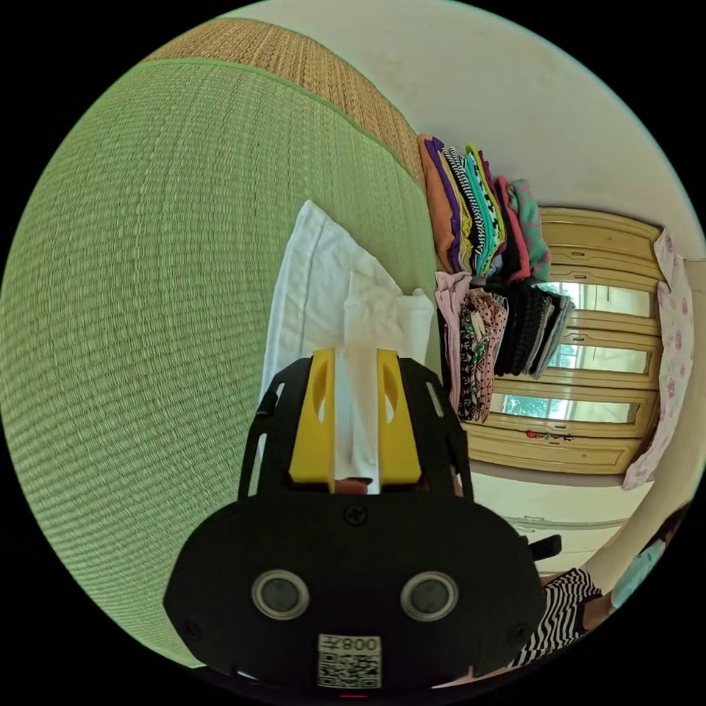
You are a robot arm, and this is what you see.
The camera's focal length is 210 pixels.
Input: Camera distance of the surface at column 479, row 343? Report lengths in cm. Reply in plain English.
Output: The surface at column 479, row 343 lies at roughly 48.7 cm from the camera.
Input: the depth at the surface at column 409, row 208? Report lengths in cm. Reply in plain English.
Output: In camera coordinates, the surface at column 409, row 208 has a depth of 34.2 cm.
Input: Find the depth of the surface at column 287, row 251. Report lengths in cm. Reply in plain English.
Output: Looking through the camera, the surface at column 287, row 251 is about 14.9 cm away.
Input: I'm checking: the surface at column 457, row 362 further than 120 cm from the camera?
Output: No.
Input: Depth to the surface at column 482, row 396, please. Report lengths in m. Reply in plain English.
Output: The distance from the camera to the surface at column 482, row 396 is 0.539 m.
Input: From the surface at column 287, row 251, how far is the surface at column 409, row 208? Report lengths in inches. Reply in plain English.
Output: Straight-line distance, the surface at column 287, row 251 to the surface at column 409, row 208: 13.2 in.
